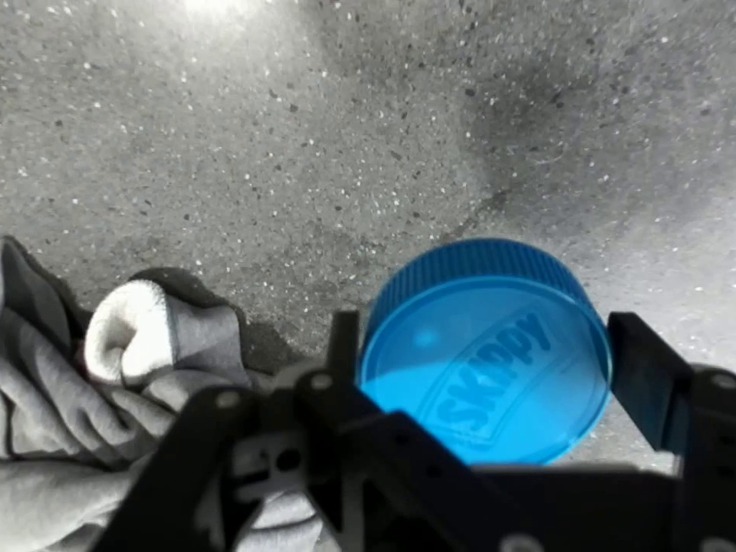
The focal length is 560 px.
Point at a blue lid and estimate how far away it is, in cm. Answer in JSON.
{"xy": [486, 351], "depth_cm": 15.0}
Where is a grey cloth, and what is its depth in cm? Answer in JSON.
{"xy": [20, 441], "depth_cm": 31.9}
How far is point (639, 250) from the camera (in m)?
0.309
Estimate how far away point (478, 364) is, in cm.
15.1
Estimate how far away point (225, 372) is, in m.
0.336
